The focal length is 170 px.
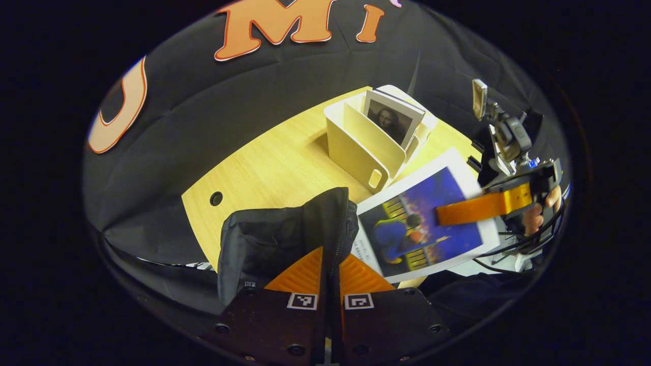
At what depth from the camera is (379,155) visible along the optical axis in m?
0.44

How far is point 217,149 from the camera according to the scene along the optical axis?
474 millimetres

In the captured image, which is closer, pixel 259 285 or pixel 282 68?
pixel 259 285

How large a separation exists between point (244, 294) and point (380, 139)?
431 mm

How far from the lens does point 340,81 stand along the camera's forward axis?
0.58 m

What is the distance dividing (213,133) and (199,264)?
0.73 meters

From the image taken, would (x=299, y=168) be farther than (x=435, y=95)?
No

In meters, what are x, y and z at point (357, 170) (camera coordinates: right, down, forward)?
(0.091, -0.051, 0.441)

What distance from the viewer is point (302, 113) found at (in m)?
0.65

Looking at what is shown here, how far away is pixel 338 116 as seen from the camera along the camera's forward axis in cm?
41.8

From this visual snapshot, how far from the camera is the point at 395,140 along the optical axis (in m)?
0.41

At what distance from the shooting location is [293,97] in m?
0.52

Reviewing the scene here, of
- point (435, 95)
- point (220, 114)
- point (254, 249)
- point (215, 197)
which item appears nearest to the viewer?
point (254, 249)

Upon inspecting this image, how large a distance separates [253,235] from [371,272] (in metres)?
0.31

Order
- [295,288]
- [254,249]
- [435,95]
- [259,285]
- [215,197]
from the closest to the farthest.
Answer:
[295,288], [259,285], [254,249], [215,197], [435,95]

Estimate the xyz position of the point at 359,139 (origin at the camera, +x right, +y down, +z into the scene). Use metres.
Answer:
(0.102, -0.158, 0.457)

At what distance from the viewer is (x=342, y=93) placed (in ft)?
2.19

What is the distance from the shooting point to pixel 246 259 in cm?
29.5

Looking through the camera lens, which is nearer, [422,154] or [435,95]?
[422,154]

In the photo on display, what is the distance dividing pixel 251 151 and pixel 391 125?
48.8 centimetres

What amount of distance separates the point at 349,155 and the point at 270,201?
26.9 centimetres

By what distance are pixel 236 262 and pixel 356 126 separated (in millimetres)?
495

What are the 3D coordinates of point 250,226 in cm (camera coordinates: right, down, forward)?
(-17.6, 10.8, 34.6)
